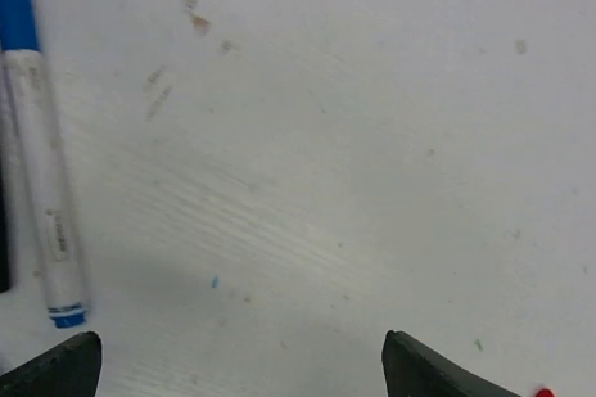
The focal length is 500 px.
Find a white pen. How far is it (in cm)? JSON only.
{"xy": [27, 76], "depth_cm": 19.5}
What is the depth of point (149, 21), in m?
0.219
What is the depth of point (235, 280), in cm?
24.2
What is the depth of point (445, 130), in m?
0.269
